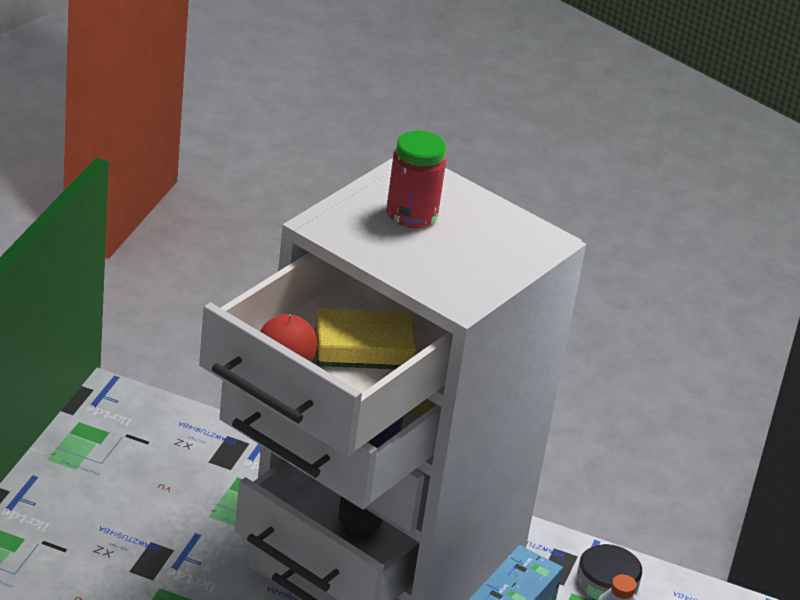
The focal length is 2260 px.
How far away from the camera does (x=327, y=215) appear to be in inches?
104.92

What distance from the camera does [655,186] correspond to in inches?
215.52

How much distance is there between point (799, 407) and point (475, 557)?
1.350 m

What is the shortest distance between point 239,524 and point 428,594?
0.253 m

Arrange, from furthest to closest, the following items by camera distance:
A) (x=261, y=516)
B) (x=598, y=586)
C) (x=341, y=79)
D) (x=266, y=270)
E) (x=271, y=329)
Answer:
(x=341, y=79)
(x=266, y=270)
(x=598, y=586)
(x=261, y=516)
(x=271, y=329)

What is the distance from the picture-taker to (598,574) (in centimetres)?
298.1

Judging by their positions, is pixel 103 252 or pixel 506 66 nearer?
pixel 103 252

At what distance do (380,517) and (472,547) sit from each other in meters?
0.140

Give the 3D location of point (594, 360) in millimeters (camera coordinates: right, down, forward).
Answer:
(421, 131, 4899)

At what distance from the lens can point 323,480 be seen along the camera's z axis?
102.39 inches

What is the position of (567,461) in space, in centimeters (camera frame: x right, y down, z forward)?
(34.2, 33.0, 462.0)

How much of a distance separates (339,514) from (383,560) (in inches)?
3.53

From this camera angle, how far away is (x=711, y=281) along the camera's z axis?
518.4cm

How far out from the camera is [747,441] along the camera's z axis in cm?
473.6

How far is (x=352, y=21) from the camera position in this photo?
5.943 metres

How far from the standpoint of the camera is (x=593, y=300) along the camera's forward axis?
5074 millimetres

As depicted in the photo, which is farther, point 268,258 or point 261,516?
point 268,258
